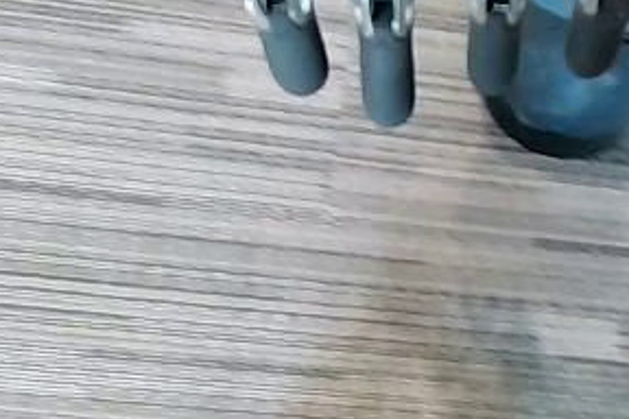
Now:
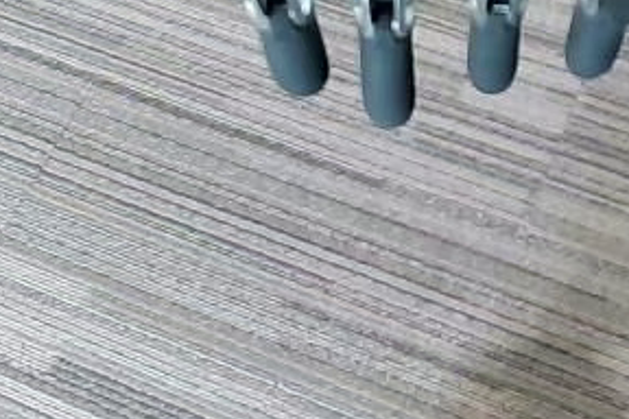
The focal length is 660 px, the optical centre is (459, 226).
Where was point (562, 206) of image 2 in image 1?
[359, 181]
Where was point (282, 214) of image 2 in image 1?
[54, 259]
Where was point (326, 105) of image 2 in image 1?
[78, 129]
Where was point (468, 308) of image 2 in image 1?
[288, 306]
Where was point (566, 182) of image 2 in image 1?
[357, 156]
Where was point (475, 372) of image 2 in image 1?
[311, 367]
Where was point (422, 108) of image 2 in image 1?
[189, 109]
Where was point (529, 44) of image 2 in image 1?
hidden
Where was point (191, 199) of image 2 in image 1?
out of view
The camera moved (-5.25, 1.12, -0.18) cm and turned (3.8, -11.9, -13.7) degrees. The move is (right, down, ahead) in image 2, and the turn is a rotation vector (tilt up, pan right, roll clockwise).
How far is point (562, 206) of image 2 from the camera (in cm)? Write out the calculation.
In image 1: (359, 181)
Lens distortion: small
Corrected for the turn = (359, 181) rotated by (-3.8, 11.9, 13.7) degrees = (504, 219)
Disparity in x = 504 − 562 = -58 px
Pixels from centre = 504 − 459 = 45 px
Depth = (focal length × move right − pixels from centre × move ahead) / disparity = (660 × (-5.25) − 45 × (-0.18)) / (-58) = (-3465 − (-8.1)) / (-58) = -3456.9 / (-58) = 59.6 cm
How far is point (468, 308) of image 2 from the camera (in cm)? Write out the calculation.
In image 1: (288, 306)
Lens distortion: small
Corrected for the turn = (288, 306) rotated by (-3.8, 11.9, 13.7) degrees = (408, 321)
Disparity in x = 408 − 468 = -60 px
Pixels from centre = 408 − 459 = -51 px
Depth = (focal length × move right − pixels from centre × move ahead) / disparity = (660 × (-5.25) − (-51) × (-0.18)) / (-60) = (-3465 − 9.18) / (-60) = -3474.18 / (-60) = 57.9 cm
